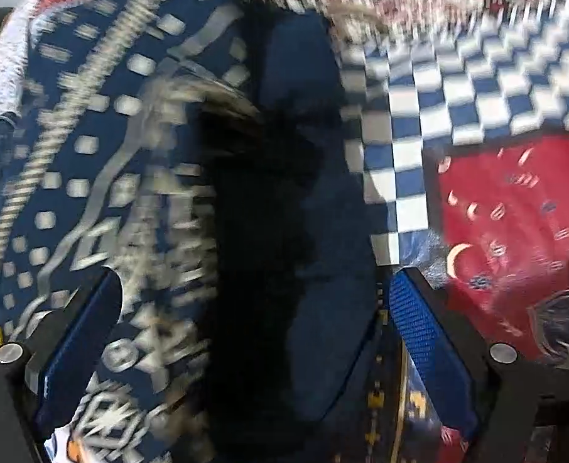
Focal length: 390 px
Seen from the camera, the spot at (x=525, y=234) lies at a depth of 11.6 centimetres.
The spot at (x=536, y=153) sits 12.2 centimetres from the camera.
Between the spot at (x=478, y=149) and the spot at (x=503, y=312), the lens is nearest to the spot at (x=503, y=312).
In this image, the depth of the spot at (x=483, y=200) is roughly 12.9 centimetres.
The straight-line distance between the spot at (x=478, y=149) and the spot at (x=531, y=167) is 2.4 centimetres.
The spot at (x=455, y=274) sits 12.7 centimetres from the camera.
From the lens, the spot at (x=531, y=167) is about 12.2 centimetres away.
